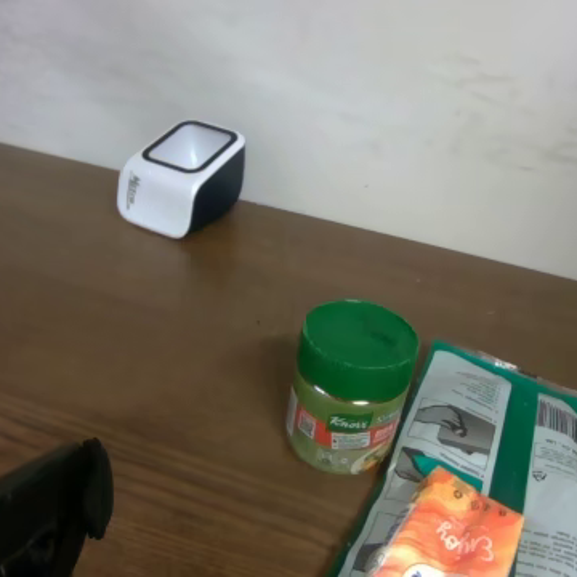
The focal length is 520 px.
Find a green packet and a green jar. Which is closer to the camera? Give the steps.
Green packet: at (497, 425), depth ≈ 33.9 cm
Green jar: at (359, 342), depth ≈ 27.6 cm
Comparison: 27.6 < 33.9
Closer: green jar
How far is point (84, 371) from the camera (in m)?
0.341
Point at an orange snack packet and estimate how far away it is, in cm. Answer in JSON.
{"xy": [459, 529], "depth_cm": 23.9}
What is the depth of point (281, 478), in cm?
29.6
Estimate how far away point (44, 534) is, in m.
0.076
